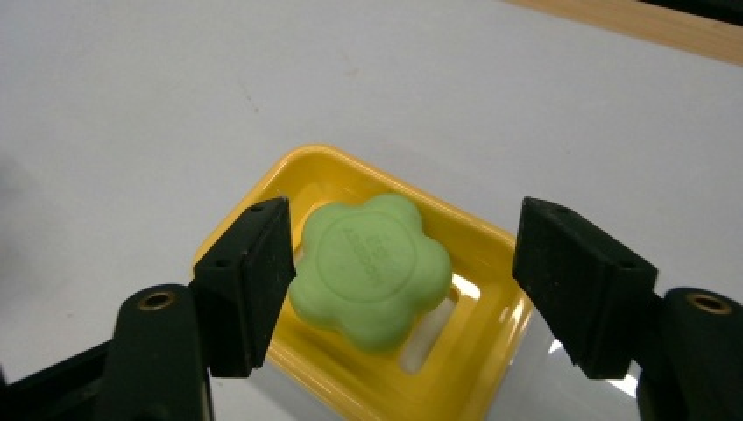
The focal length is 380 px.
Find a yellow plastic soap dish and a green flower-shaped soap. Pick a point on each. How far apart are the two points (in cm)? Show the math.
Yellow plastic soap dish: at (377, 379), depth ~ 15.7 cm
Green flower-shaped soap: at (374, 267), depth ~ 14.4 cm
Gap in the image plane ~ 4.9 cm
Depth gap = 15.7 - 14.4 = 1.3 cm
Straight-line distance = sqrt(gap in the image plane**2 + depth gap**2) = sqrt(4.9**2 + 1.3**2) = 5.1 cm
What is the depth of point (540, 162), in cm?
21.8
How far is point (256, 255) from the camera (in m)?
0.075
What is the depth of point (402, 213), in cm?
15.7
